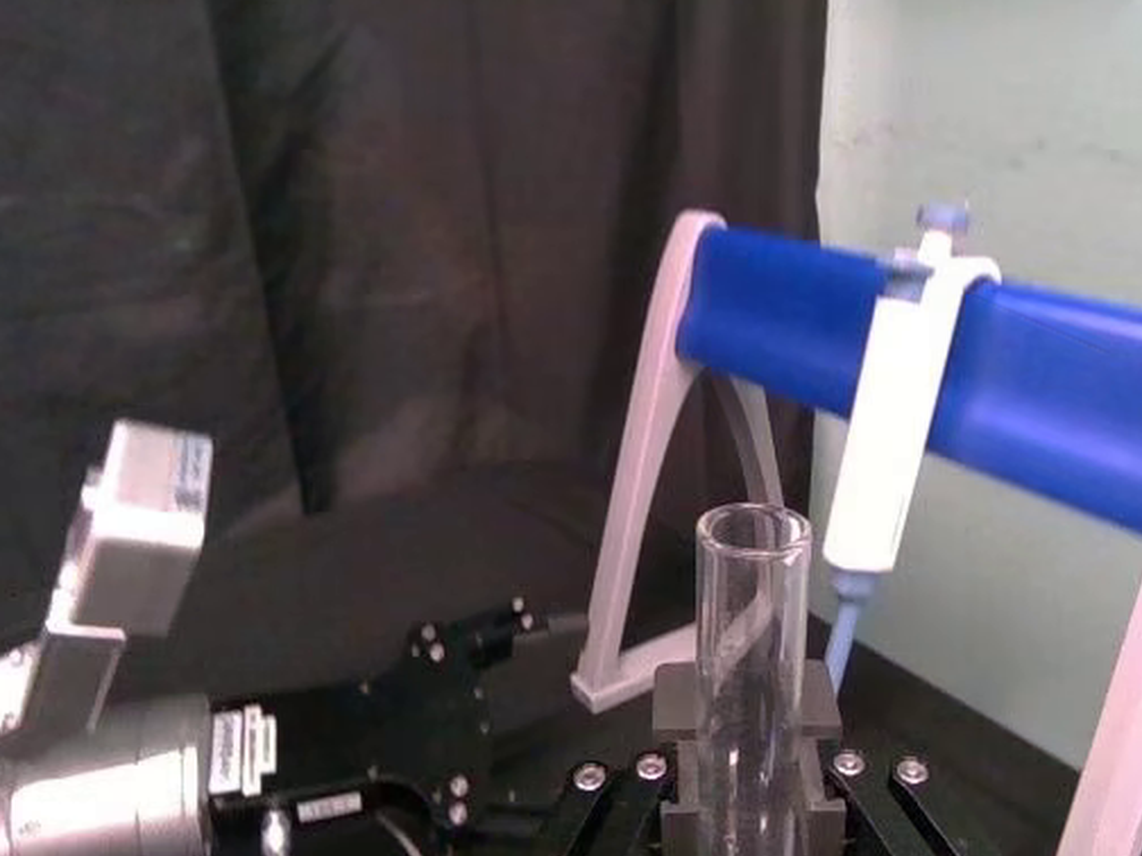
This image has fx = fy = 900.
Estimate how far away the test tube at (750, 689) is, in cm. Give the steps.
Physical size: about 1.6 cm
Edge pixels: (699, 689), (801, 690)
Size in the image = sqrt((801 - 699)^2 + (690 - 689)^2) = 102 px
Depth = focal length * physical size / size in the image = 900 * 1.6 / 102 = 14.1 cm
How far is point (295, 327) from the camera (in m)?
0.697
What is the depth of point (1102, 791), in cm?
28.2
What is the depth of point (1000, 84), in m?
0.724
